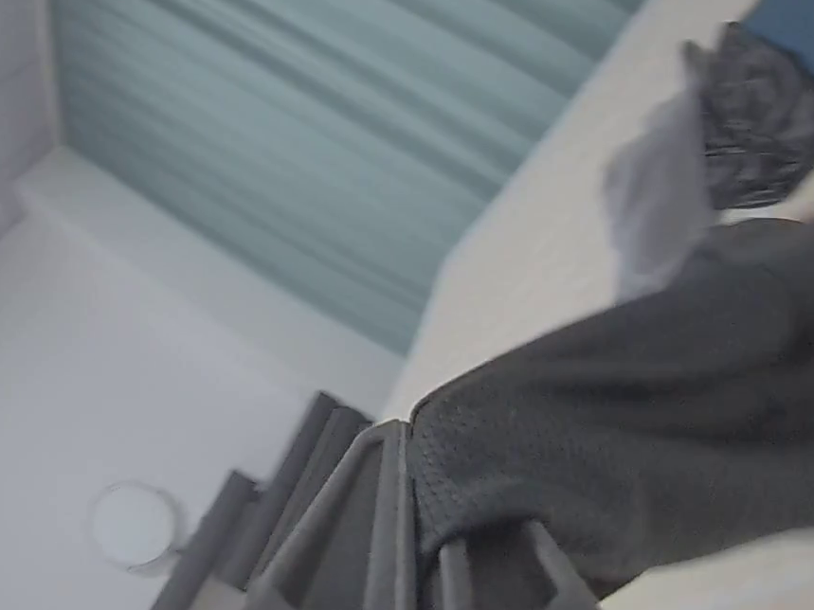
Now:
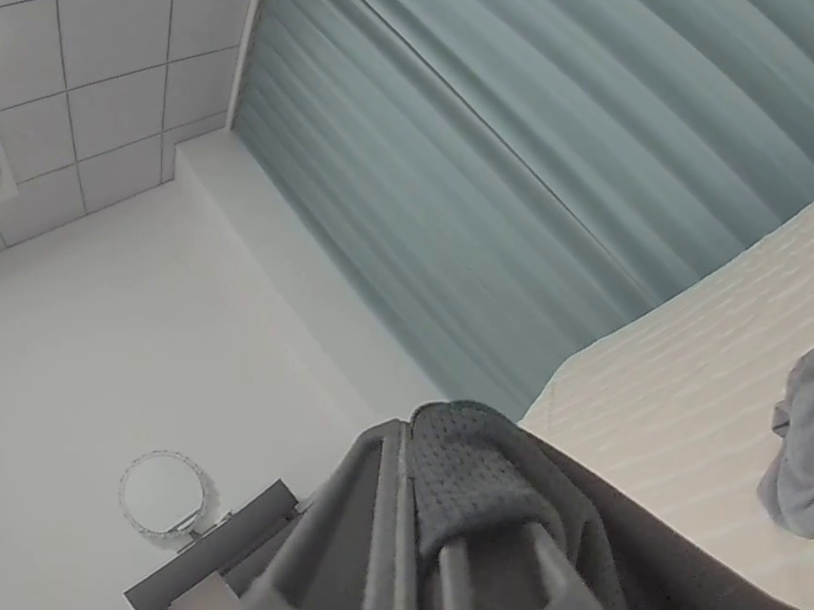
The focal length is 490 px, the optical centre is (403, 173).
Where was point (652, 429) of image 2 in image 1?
[518, 289]
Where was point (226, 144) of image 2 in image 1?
[64, 161]
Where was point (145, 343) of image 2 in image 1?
[54, 388]
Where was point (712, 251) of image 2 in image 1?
[544, 117]
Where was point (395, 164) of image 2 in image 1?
[229, 125]
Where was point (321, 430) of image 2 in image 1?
[254, 407]
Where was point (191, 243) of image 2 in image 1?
[64, 273]
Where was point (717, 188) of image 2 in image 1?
[534, 54]
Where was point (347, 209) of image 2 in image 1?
[200, 185]
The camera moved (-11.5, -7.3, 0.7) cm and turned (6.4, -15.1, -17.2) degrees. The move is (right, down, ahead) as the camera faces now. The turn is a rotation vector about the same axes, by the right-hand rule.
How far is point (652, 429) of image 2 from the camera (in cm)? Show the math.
Same point in image 1: (518, 289)
Lens distortion: too large to triangulate
Estimated depth ≈ 81.5 cm
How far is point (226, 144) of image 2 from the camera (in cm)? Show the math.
Same point in image 1: (64, 161)
Lens distortion: too large to triangulate
Estimated depth ≈ 346.1 cm
